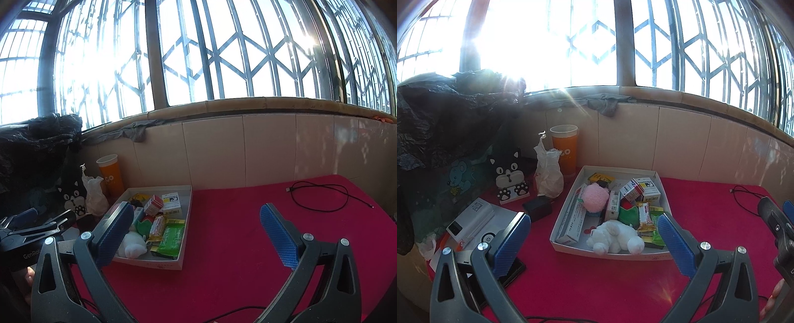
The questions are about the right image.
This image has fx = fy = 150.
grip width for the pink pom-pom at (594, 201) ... 5.9 centimeters
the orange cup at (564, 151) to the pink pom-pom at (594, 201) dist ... 20.8 centimeters
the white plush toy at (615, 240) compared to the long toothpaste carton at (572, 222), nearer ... The white plush toy
